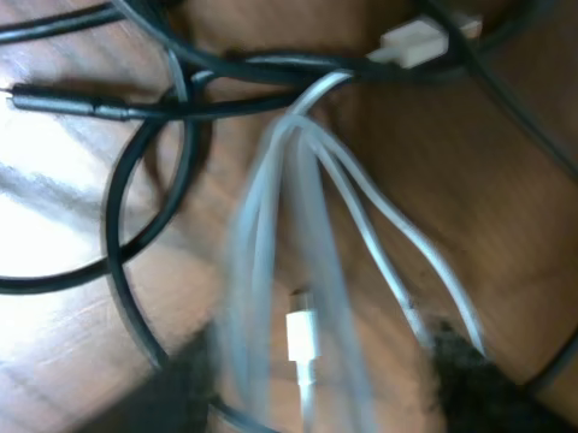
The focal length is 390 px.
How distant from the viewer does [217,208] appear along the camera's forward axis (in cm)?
13.3

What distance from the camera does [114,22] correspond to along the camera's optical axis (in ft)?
0.360

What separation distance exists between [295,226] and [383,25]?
0.073 m

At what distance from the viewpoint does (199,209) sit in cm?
13.2

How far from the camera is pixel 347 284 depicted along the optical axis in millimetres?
152

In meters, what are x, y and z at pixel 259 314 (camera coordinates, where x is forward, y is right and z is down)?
(0.148, -0.011, 0.037)

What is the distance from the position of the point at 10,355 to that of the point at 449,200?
0.164m

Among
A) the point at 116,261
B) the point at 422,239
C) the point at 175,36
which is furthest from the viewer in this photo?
the point at 422,239

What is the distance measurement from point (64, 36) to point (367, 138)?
0.094 meters

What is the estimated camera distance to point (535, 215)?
0.531 feet

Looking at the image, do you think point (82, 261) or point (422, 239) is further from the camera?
point (422, 239)

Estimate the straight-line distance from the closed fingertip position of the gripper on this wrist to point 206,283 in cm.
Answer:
5.9

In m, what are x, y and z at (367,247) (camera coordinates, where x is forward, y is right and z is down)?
(0.149, 0.031, 0.012)

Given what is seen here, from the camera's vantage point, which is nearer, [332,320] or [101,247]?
[101,247]

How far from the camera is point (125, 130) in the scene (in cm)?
11.9

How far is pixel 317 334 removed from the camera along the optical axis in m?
0.156

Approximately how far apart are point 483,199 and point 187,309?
12.3cm

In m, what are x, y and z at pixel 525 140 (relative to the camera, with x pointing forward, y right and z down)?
(0.148, 0.095, -0.031)

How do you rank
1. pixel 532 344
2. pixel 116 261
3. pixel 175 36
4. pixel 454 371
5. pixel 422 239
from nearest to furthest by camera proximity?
1. pixel 454 371
2. pixel 175 36
3. pixel 116 261
4. pixel 422 239
5. pixel 532 344

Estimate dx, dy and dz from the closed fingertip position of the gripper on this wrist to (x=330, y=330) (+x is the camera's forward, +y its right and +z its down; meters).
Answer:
(0.062, 0.010, 0.011)

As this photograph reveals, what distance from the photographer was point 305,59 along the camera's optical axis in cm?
11.8

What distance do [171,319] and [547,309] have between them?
175mm

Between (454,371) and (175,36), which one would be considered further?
(175,36)

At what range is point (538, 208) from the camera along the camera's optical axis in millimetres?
161

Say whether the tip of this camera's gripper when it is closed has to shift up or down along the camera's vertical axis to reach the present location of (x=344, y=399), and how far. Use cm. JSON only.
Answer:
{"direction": "down", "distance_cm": 4.8}

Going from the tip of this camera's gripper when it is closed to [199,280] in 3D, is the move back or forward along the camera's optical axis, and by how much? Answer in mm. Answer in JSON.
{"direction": "forward", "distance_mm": 45}

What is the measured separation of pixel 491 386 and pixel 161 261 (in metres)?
0.106
